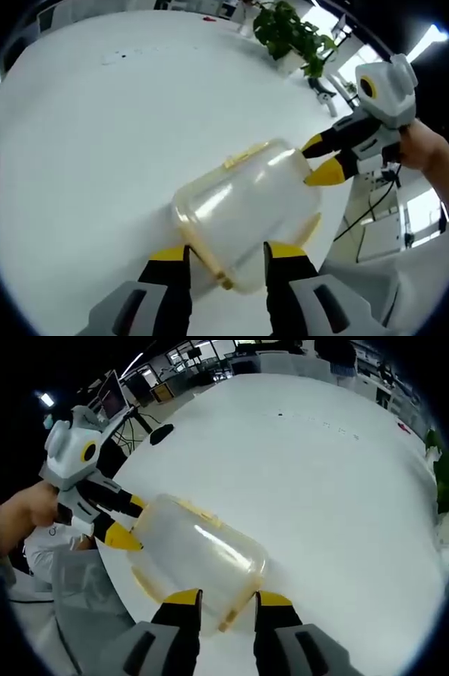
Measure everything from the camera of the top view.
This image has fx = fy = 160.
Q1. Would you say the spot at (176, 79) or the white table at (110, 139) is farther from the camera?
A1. The spot at (176, 79).

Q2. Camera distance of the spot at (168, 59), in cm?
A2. Approximately 29.0 centimetres.

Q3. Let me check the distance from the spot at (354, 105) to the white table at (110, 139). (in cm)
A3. Approximately 350.5 centimetres.

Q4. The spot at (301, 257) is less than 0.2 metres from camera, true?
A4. Yes.

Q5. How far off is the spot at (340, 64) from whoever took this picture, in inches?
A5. Approximately 117.4 inches.

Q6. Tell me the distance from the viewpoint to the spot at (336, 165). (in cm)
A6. Approximately 14.1 centimetres.

